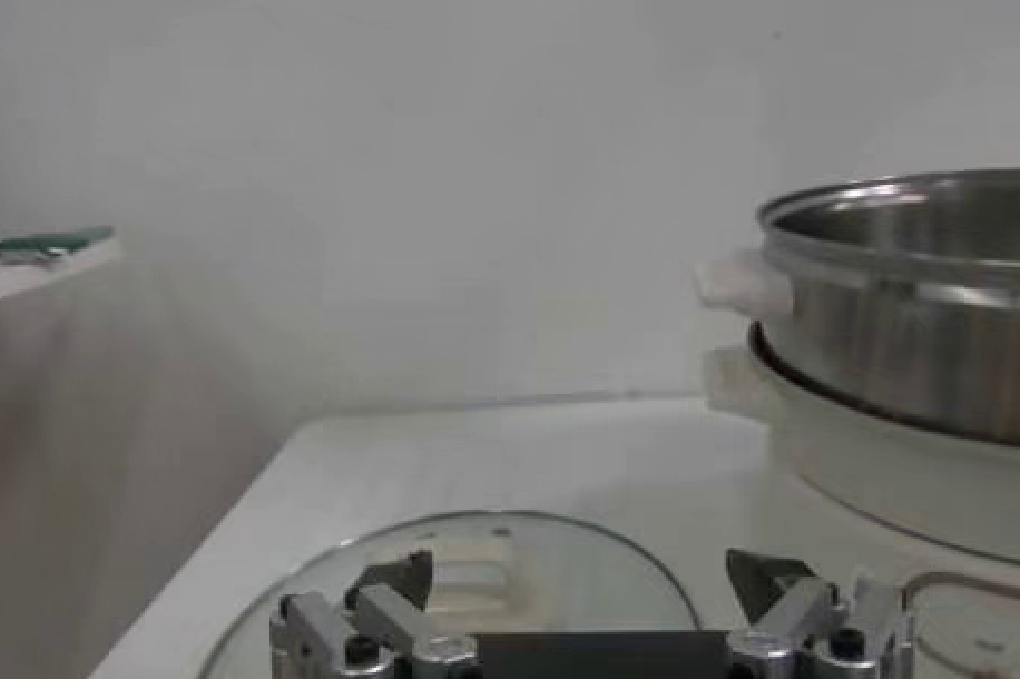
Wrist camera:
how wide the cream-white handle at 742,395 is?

3.3 cm.

